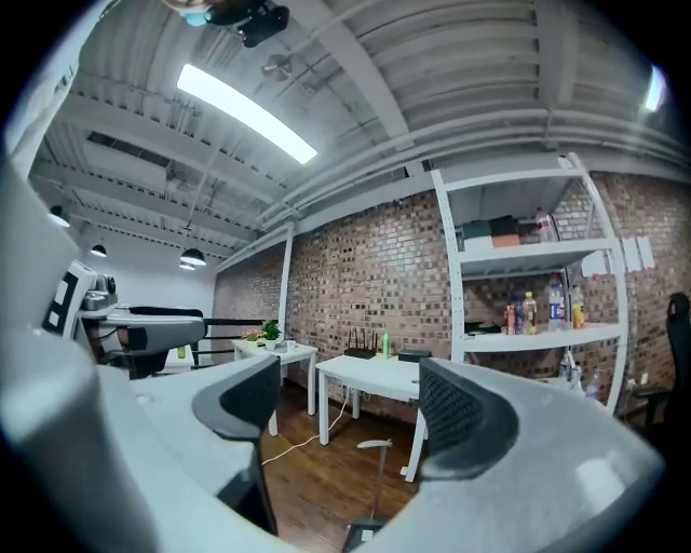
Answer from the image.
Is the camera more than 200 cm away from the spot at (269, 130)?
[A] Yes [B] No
[B]
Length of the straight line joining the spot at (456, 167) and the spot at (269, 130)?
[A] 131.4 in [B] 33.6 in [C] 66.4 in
[C]
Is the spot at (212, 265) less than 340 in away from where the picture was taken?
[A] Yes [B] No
[A]
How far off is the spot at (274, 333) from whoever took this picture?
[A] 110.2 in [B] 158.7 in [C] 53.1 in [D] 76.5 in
[C]
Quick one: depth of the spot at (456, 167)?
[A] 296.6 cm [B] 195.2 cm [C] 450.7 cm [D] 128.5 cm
[D]
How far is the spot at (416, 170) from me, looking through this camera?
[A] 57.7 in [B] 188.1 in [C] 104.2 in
[A]
